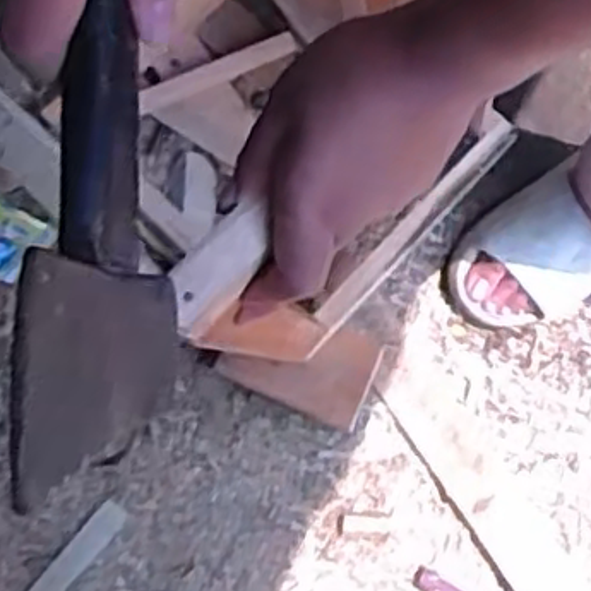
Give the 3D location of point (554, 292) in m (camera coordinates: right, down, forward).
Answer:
(0.268, -0.002, 1.039)

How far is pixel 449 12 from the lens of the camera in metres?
0.397

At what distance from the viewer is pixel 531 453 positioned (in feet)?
3.397

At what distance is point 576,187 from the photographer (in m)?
0.987

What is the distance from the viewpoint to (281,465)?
39.73 inches

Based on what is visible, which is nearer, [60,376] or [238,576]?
[60,376]

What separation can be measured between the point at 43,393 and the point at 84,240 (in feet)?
0.201

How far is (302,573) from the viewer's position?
98.7 cm

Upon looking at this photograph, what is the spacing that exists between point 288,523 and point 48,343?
70.9cm

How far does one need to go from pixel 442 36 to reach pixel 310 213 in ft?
0.343

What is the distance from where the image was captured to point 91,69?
1.170 feet

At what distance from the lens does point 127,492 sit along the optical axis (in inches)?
40.00

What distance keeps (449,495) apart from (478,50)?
0.690m

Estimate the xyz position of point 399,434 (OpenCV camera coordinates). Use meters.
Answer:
(0.104, 0.133, 1.014)

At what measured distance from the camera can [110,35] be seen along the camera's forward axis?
35.6 centimetres

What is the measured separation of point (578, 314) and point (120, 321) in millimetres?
792

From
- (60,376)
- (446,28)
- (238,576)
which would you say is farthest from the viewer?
(238,576)

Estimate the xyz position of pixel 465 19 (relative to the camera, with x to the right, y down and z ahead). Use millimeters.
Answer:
(66, -109, 388)

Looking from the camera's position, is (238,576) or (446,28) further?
(238,576)

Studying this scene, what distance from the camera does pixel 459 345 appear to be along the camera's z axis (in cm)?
104.8

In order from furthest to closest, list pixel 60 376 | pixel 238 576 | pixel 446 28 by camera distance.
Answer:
pixel 238 576 > pixel 446 28 > pixel 60 376

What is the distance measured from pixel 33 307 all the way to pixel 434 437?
0.740m
